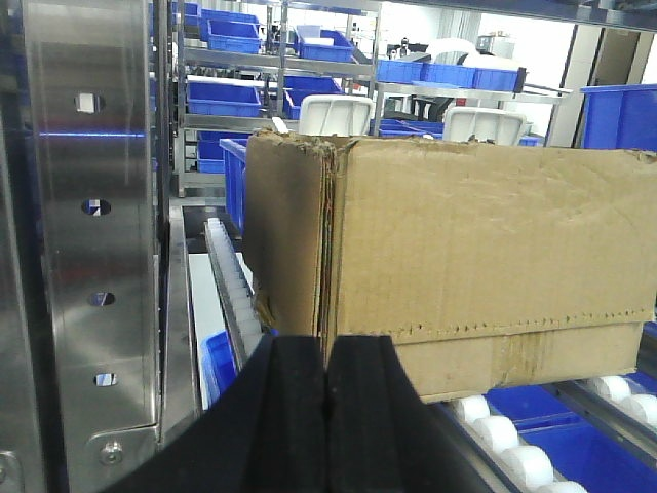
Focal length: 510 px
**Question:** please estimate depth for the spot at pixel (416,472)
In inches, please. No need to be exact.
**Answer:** 3

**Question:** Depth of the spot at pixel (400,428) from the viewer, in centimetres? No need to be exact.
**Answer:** 8

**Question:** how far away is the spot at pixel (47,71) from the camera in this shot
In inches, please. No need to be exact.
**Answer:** 9

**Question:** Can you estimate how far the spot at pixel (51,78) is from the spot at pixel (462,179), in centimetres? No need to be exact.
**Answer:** 26

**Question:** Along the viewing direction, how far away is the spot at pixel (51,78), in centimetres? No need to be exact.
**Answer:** 22

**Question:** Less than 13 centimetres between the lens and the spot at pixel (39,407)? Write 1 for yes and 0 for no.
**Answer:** 0

